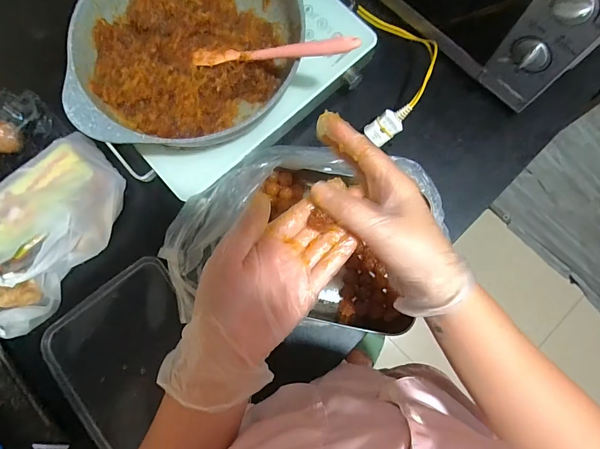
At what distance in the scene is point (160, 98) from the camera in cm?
46.8

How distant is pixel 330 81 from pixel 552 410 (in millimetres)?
440

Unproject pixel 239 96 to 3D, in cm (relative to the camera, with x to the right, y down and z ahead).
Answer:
(-8.2, -17.2, 49.7)

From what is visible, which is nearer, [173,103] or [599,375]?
[173,103]

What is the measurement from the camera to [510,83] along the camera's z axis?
0.50 metres

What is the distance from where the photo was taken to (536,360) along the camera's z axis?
0.929 feet

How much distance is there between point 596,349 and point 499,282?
38.0 cm

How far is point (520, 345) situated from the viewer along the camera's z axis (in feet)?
0.92

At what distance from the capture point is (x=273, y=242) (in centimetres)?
29.2

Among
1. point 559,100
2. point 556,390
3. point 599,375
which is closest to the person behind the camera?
point 556,390

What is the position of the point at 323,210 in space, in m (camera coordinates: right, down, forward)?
(0.018, -0.011, 0.283)

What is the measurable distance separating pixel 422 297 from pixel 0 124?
58.2 centimetres

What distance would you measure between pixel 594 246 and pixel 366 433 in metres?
1.46

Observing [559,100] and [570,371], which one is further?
[570,371]

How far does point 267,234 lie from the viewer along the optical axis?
29.2 cm

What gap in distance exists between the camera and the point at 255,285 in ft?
0.89

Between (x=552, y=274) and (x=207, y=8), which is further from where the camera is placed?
(x=552, y=274)

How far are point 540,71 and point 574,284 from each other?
3.648 feet

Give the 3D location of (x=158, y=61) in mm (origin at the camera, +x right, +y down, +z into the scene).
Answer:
(-182, -210, 474)

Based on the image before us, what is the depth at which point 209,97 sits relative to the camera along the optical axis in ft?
1.58

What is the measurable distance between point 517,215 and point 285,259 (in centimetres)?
135.8

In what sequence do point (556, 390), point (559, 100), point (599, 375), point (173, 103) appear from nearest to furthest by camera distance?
point (556, 390)
point (173, 103)
point (559, 100)
point (599, 375)

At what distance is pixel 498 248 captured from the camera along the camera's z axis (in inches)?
50.29
